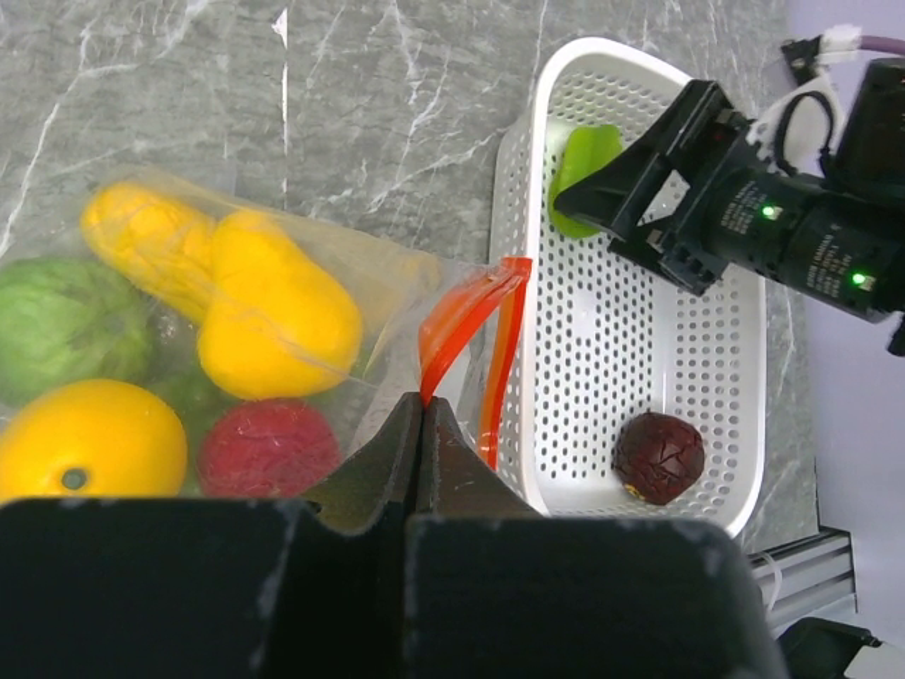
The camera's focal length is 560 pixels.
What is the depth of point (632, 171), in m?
0.35
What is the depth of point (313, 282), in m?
0.27
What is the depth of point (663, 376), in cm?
50.4
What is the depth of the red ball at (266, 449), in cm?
25.9
